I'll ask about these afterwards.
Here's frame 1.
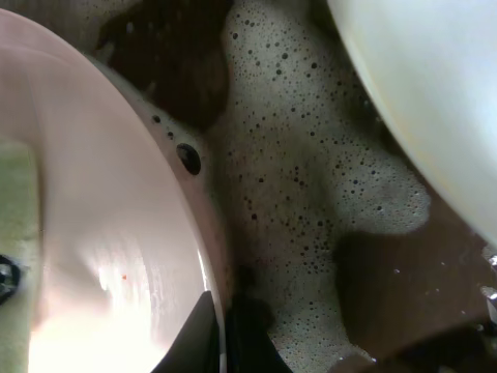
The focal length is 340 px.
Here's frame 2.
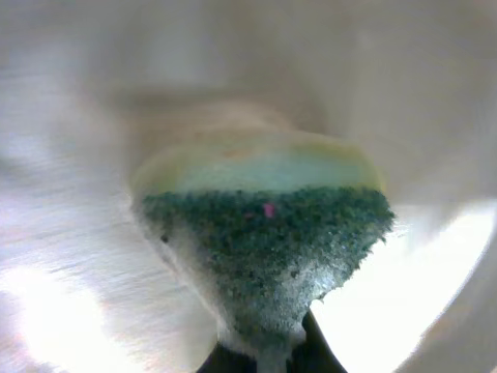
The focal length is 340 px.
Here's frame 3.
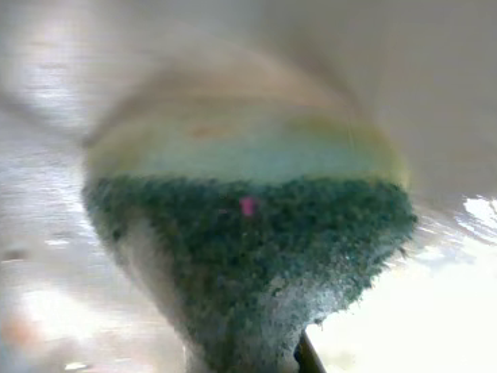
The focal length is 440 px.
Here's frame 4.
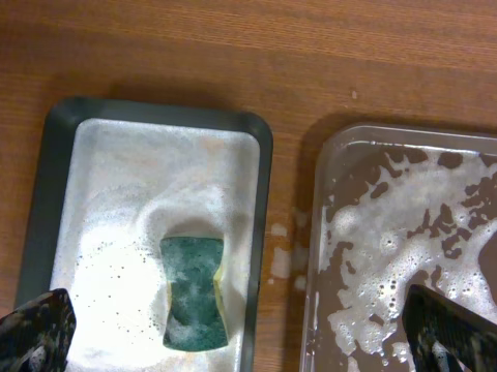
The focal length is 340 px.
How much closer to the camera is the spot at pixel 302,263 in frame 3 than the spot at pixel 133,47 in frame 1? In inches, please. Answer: 1.1
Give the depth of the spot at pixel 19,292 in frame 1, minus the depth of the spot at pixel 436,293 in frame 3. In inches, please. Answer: 0.9
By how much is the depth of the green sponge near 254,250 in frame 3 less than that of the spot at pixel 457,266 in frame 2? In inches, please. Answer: 2.0
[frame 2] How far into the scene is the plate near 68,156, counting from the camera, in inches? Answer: 2.7
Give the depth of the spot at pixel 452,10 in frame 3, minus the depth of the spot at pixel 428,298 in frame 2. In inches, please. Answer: -1.9
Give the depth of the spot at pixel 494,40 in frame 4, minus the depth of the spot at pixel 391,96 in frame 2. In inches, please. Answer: 9.9
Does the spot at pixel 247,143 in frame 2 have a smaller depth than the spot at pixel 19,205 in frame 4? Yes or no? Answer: yes
